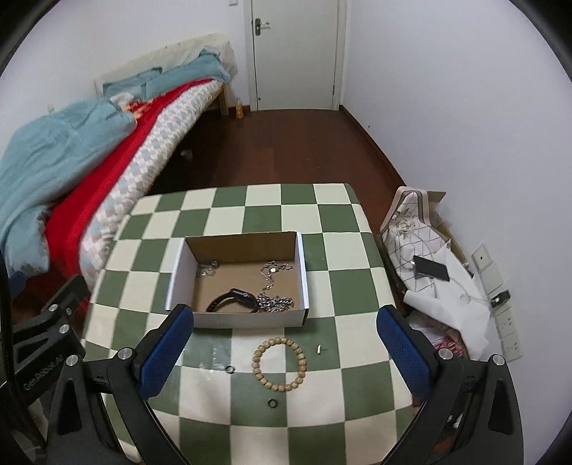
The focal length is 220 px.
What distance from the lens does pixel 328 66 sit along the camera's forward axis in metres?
1.609

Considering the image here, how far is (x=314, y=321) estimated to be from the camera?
307 mm

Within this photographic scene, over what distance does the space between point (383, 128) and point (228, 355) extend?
60.88 inches

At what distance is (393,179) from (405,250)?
29.38 inches

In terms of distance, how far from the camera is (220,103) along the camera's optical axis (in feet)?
5.979

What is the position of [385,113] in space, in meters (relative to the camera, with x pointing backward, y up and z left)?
(-1.169, 0.860, -0.670)

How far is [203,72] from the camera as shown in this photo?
131.0cm

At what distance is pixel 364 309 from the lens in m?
0.315

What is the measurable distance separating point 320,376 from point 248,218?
0.313m

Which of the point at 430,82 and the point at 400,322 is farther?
the point at 430,82

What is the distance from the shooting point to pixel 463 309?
0.468 meters

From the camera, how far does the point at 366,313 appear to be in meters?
0.311

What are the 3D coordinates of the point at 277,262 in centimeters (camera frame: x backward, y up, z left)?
(-36.7, -3.2, 1.1)

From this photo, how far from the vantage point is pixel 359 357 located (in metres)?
0.270

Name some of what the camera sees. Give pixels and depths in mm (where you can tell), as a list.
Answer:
- bead bracelet [280, 364]
- box [250, 319]: 265 mm

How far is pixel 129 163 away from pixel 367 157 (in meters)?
1.449

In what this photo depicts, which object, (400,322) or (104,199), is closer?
(400,322)

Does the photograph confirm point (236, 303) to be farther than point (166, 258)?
No
